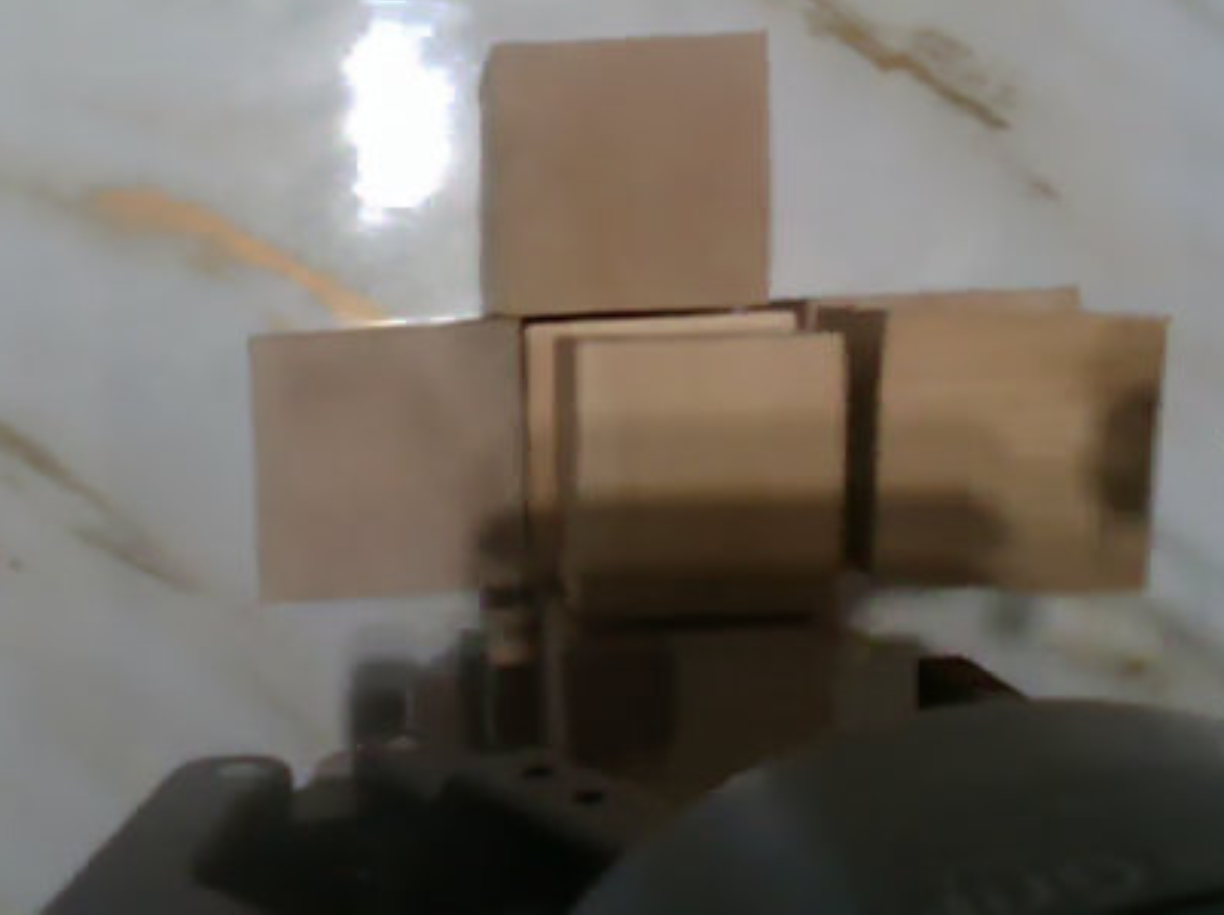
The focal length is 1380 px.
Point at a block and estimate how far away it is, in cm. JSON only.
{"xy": [630, 117], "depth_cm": 29.0}
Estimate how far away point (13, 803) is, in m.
0.358
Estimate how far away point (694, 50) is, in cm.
28.9
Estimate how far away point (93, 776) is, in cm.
35.8
